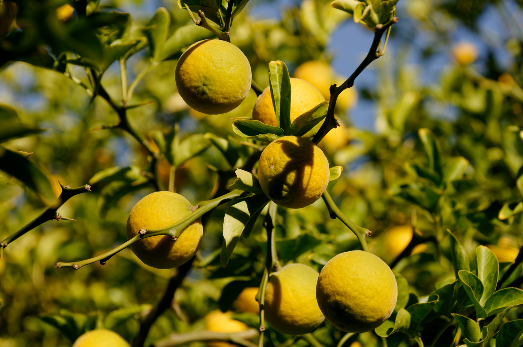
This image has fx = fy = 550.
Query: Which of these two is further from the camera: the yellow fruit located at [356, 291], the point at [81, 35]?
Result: The yellow fruit located at [356, 291] is further away.
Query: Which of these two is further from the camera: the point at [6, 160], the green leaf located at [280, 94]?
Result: The green leaf located at [280, 94] is further away.
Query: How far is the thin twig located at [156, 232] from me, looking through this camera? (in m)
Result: Estimated at 0.274 meters.
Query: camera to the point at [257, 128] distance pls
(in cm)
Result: The point at [257, 128] sits about 29.8 centimeters away.
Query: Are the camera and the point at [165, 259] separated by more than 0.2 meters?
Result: yes
